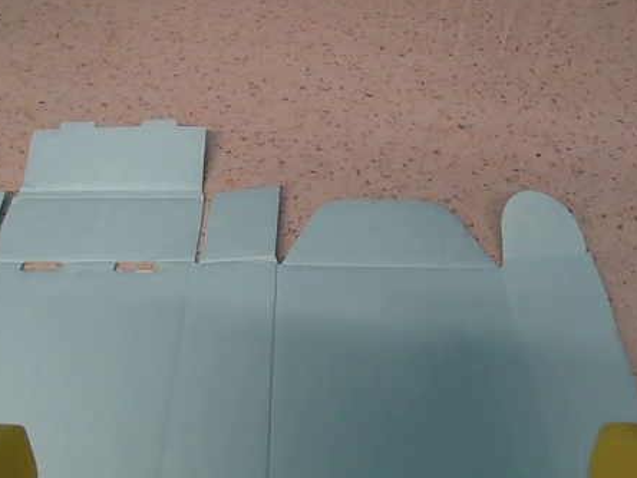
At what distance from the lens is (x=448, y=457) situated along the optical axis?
0.207m

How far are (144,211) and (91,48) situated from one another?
159 mm

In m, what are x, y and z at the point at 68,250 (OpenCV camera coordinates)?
(-0.120, 0.006, 0.266)

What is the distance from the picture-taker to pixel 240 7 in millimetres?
399

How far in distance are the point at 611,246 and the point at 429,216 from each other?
3.39 inches

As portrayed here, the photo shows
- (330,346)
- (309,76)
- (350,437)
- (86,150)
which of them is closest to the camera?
(350,437)

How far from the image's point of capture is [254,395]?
22.2cm

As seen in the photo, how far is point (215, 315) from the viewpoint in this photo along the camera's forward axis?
0.244 meters

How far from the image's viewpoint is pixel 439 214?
275 millimetres

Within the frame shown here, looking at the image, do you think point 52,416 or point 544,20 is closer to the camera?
point 52,416

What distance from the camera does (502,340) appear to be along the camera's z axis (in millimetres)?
235

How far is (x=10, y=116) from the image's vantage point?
327mm

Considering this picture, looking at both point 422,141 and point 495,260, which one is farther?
point 422,141

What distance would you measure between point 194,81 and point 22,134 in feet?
0.346

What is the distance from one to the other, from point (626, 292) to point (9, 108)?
0.349 m

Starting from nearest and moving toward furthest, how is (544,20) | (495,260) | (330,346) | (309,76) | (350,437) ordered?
1. (350,437)
2. (330,346)
3. (495,260)
4. (309,76)
5. (544,20)

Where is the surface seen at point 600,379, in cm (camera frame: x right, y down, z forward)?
(11.2, 5.6, 22.4)

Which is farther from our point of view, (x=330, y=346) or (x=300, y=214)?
(x=300, y=214)

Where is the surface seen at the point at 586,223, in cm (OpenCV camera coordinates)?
(13.1, -0.8, 27.7)

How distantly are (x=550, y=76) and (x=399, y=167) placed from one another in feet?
0.414

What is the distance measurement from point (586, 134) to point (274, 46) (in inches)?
7.77

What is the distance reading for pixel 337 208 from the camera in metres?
0.277

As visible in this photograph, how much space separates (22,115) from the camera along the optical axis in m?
0.328
